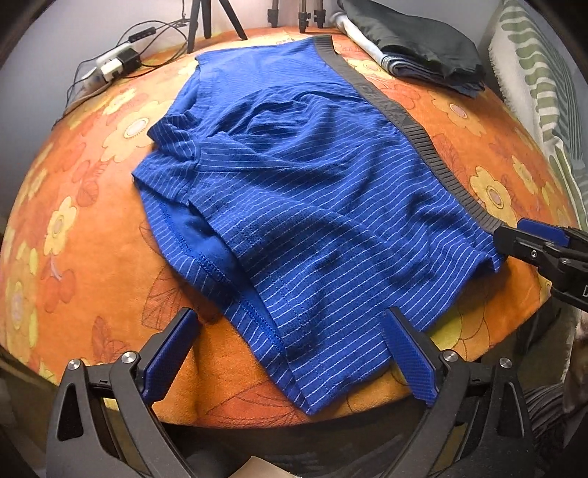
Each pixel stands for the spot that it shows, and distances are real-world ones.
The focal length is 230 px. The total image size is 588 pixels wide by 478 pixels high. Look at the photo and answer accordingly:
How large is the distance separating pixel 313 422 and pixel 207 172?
0.17m

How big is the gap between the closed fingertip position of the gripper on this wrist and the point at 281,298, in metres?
0.02

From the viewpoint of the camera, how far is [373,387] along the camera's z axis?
0.323 ft

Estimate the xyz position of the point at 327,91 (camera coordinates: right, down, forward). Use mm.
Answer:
(38, -156, 190)

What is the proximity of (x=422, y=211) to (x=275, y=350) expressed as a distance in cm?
12.6

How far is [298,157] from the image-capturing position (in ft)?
0.50

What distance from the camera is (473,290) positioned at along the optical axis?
0.12m

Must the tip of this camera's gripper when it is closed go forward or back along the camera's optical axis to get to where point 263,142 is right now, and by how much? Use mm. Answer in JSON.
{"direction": "forward", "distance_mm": 25}

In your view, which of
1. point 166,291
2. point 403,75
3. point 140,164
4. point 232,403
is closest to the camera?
point 232,403

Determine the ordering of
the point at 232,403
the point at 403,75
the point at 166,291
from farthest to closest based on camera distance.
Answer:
the point at 403,75 > the point at 166,291 > the point at 232,403

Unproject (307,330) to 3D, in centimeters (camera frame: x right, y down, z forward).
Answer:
(0.8, 4.1, 10.2)

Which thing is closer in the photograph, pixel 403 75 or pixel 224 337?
pixel 224 337

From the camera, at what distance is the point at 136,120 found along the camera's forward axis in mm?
193

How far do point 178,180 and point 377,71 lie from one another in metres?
0.30

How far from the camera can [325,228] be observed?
0.12 m

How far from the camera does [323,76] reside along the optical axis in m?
0.21

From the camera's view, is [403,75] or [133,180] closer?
[133,180]

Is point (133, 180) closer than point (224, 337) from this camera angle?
No

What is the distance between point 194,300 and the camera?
0.12m

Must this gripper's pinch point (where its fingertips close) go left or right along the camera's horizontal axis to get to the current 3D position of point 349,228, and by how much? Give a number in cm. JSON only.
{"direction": "right", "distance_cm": 3.4}

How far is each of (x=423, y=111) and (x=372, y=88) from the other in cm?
6.7

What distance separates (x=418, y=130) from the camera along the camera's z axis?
0.541 ft

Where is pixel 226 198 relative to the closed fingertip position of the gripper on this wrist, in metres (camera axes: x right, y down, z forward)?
(-0.039, -0.063, 0.004)

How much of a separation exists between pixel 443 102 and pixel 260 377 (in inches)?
14.57

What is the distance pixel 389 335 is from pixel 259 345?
6.4 centimetres

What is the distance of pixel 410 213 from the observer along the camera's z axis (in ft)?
0.44

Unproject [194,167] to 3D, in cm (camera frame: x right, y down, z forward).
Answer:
(-6.8, -5.4, 14.4)
